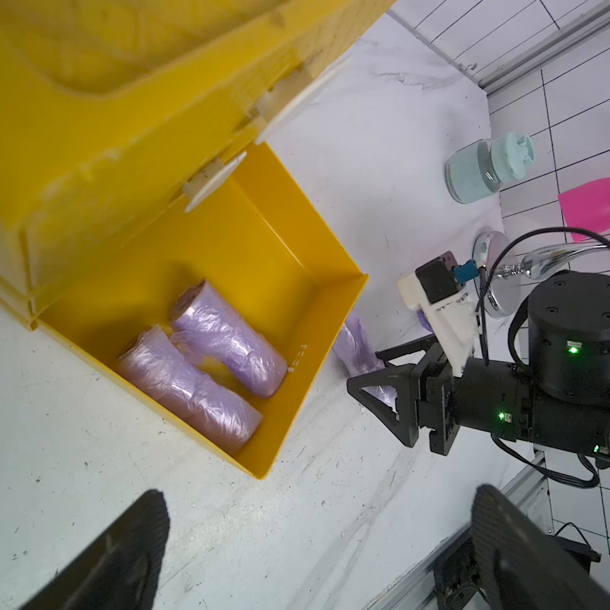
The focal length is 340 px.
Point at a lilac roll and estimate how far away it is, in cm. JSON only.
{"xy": [154, 367], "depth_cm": 21.8}
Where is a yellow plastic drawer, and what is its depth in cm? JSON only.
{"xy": [255, 240], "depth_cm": 31.7}
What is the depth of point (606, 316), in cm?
20.0
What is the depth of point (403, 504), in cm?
41.0
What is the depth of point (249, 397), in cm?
28.5
